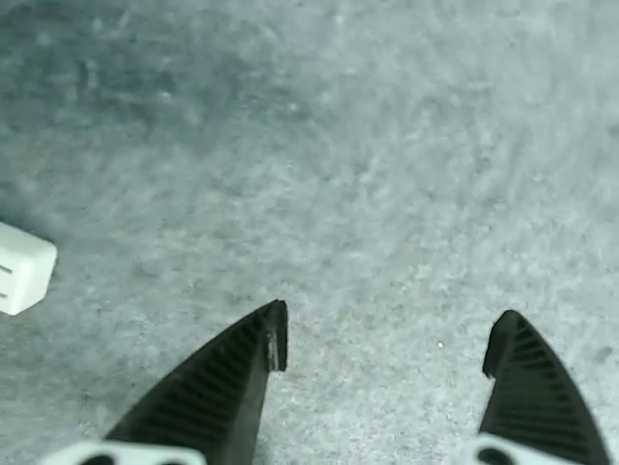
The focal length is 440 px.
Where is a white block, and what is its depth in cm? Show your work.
Pixel: (21, 268)
Edge pixels: (28, 232), (28, 307)
Apparent size = 307 − 232 = 75 px
Physical size ≈ 3.2 cm
Distance from the camera = focal length × physical size ÷ apparent size = 440 × 3.2 ÷ 75 = 18.8 cm
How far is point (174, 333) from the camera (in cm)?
20.5
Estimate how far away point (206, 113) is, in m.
0.177
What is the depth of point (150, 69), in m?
0.173
